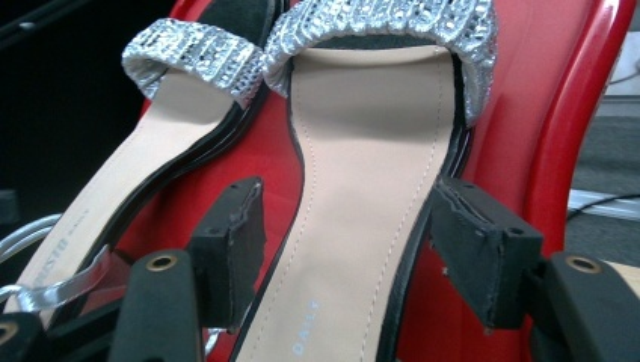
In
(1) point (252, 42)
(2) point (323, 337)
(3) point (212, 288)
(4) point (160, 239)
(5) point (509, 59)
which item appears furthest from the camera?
(4) point (160, 239)

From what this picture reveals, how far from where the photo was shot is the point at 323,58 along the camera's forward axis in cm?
15.7

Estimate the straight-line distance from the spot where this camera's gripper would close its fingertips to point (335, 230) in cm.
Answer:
1.8

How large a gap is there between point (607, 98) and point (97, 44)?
1.949m

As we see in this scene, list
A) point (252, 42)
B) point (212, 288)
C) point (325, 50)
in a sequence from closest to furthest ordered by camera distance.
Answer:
point (212, 288)
point (325, 50)
point (252, 42)

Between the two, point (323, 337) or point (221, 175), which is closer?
point (323, 337)

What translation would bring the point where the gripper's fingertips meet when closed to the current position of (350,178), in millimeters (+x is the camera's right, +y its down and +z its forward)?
(4, -7, 21)

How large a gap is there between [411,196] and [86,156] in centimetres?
127.5

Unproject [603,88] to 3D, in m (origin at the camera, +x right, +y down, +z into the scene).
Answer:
(0.102, -0.033, 0.117)

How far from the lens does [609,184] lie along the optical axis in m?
1.131

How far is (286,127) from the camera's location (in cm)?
17.5

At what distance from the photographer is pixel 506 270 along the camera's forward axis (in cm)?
6.7

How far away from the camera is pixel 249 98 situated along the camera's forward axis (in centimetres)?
17.9

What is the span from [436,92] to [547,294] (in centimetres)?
8.9

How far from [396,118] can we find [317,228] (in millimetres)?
56

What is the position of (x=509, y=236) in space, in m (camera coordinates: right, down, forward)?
(0.038, 0.011, 0.065)

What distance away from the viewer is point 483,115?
13.3cm

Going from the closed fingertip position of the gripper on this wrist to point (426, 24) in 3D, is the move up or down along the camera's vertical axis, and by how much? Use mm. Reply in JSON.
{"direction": "up", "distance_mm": 59}

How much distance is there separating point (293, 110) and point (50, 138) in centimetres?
118.8

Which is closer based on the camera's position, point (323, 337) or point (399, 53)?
point (323, 337)

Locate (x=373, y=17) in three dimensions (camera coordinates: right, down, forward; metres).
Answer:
(0.020, -0.060, 0.120)

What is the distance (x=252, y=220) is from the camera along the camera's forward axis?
85 mm

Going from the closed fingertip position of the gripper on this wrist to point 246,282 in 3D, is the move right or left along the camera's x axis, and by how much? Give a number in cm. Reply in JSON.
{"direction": "left", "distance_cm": 2.7}

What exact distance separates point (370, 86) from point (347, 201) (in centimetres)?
5.3

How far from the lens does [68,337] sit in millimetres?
60

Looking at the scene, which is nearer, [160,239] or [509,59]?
[509,59]

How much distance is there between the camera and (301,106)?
0.158 m
